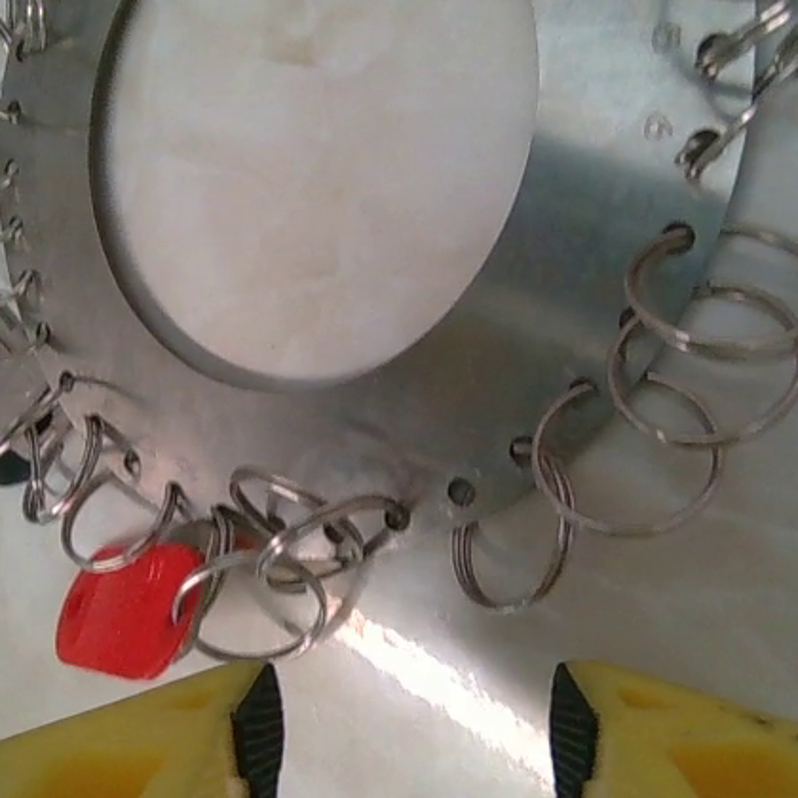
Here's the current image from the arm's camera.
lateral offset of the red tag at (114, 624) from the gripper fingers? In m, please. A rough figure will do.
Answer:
left by 0.05 meters
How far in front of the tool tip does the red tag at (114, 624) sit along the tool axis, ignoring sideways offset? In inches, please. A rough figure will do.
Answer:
1 inch
